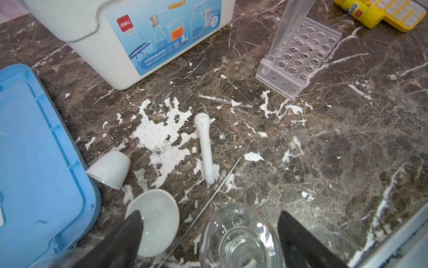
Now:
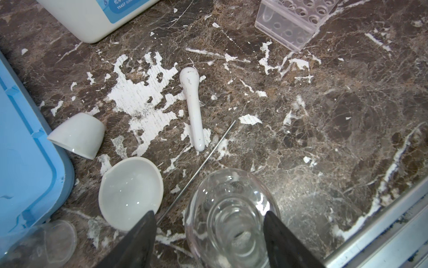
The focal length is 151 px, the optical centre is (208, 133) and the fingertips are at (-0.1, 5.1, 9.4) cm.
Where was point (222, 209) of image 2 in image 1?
[231, 239]
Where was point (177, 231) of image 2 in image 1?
[189, 259]
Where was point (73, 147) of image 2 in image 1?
[105, 180]
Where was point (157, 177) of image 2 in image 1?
[174, 208]
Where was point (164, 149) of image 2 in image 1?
[179, 181]
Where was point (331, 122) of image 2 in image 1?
[324, 160]
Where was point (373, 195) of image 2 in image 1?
[367, 229]
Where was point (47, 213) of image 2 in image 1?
[78, 238]
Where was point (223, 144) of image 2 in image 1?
[230, 179]
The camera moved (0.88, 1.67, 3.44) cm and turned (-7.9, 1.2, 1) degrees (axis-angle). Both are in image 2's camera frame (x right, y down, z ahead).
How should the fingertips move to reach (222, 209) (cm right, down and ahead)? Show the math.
Match in image 1: (231, 239)
Lens distortion: small
Without the rotation = (231, 239) rotated by (7.9, -1.2, -1) degrees = (228, 210)
Disparity in x = 228 - 222 = 6 px, too small to triangulate
Depth by eye ≈ 11.1 cm
Right of the camera ≈ 1.0 cm
Down from the camera ≈ 5.2 cm
Offset = (right, down, depth) - fingertips = (1.0, 5.2, 11.1) - (-0.1, 5.1, 9.4) = (1.1, 0.1, 1.7) cm
Is that point where the fingertips would close? maybe
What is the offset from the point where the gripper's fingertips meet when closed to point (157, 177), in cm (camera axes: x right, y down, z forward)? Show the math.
Match in image 1: (174, 208)
Lens distortion: small
Without the rotation = (174, 208) rotated by (7.9, -1.2, -1) degrees = (174, 184)
Disparity in x = 174 - 157 = 17 px
Pixels from centre = 174 - 208 = -34 px
Depth = (focal length * move right - pixels from centre * move ahead) / disparity = (151 * 0.88 - (-34) * 3.44) / 17 = (132.88 - (-116.96)) / 17 = 249.84 / 17 = 14.7 cm
Right of the camera ≈ -5.0 cm
Down from the camera ≈ 4.0 cm
Offset = (right, down, depth) - fingertips = (-5.0, 4.0, 14.7) - (-0.1, 5.1, 9.4) = (-4.9, -1.1, 5.3) cm
Is that point where the fingertips would close? no
